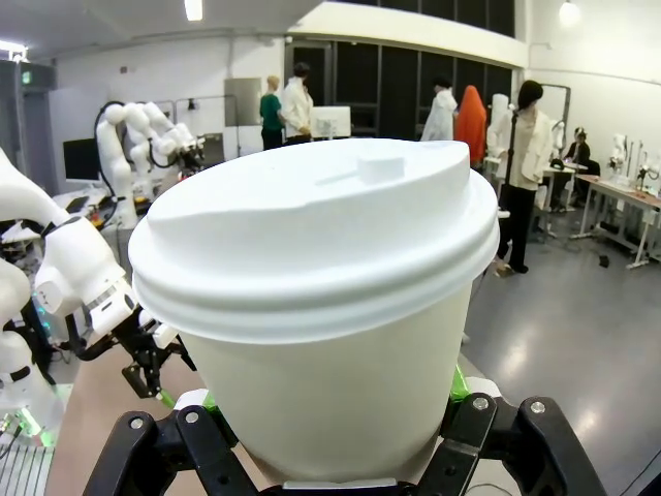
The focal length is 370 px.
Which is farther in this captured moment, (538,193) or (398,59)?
(398,59)

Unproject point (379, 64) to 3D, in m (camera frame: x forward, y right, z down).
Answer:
(6.042, 0.875, -3.399)

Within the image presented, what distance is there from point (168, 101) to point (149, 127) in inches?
163.38

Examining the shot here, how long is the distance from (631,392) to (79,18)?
19.922ft

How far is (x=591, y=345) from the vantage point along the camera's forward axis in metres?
2.170

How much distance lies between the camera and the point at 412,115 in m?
6.579

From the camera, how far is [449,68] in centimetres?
633.4

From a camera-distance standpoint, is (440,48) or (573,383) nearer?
(573,383)

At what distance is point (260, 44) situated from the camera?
5543 mm

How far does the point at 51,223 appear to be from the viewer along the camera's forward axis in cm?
56.0

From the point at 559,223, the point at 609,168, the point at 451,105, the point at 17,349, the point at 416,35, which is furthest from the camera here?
the point at 416,35

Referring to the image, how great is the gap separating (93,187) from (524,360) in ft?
11.341

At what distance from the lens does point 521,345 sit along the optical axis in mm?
2235

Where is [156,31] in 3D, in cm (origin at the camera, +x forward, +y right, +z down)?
(457.4, -263.8, -342.3)

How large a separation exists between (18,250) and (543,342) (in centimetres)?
355.4

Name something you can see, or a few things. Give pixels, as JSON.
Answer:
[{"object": "cup", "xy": [331, 311]}]

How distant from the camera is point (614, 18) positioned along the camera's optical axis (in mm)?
4168

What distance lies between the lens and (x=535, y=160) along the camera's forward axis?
270.3 centimetres
